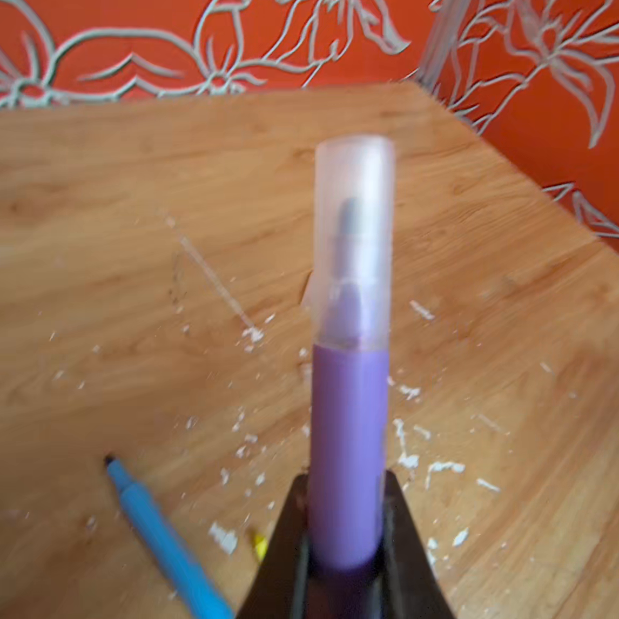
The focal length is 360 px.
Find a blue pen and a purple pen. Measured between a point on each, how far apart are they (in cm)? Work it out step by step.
Blue pen: pixel (152, 519), depth: about 21.8 cm
Purple pen: pixel (347, 400), depth: about 6.6 cm
Difference across the image: about 15.9 cm
Depth difference = 21.8 - 6.6 = 15.2 cm
Total distance = sqrt(difference across the image^2 + depth difference^2) = sqrt(15.9^2 + 15.2^2) = 22.0 cm
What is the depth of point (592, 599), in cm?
26.1
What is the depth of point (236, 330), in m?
0.317
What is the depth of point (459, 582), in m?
0.247
